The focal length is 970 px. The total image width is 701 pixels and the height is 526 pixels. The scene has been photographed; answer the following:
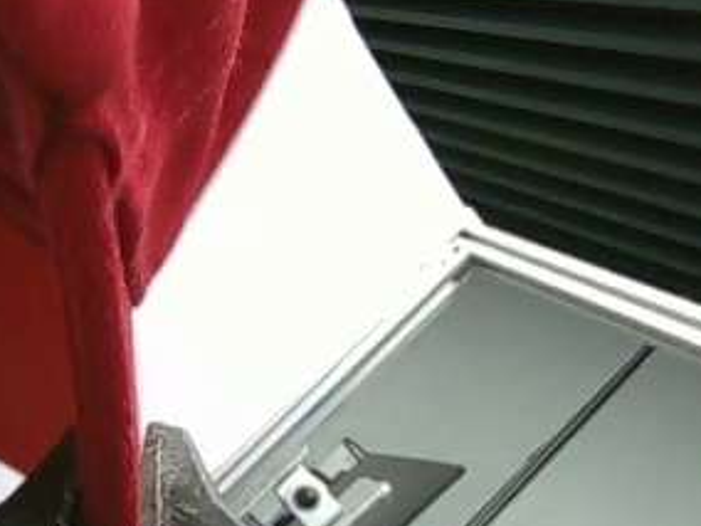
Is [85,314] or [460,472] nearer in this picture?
[85,314]

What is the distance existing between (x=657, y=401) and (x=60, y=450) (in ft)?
12.11

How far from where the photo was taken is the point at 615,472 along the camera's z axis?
349.7cm

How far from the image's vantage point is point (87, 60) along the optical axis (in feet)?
0.35

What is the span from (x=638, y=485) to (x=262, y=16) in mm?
3510

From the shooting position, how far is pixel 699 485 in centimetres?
334.9

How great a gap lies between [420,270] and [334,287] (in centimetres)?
9.7

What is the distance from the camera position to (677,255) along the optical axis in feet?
11.01

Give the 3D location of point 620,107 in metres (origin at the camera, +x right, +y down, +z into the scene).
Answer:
(0.753, -0.439, 3.000)

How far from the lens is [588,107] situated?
121.52 inches

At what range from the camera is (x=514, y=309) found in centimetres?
416.5

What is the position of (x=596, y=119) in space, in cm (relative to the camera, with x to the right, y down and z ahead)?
(70.6, -41.7, 308.4)

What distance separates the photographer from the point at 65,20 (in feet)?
0.34

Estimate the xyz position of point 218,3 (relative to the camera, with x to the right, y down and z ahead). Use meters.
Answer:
(-0.018, -0.034, 0.129)

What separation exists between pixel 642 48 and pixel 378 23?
3.917 feet

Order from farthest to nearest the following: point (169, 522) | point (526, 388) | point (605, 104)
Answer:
point (526, 388) → point (605, 104) → point (169, 522)

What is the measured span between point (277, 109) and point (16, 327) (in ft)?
2.22

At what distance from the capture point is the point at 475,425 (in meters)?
3.87

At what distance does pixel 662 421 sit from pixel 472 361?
0.79 metres

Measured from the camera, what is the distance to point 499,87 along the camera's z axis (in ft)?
11.09

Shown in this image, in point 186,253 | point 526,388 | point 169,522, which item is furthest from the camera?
point 526,388

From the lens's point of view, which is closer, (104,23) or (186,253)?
(104,23)
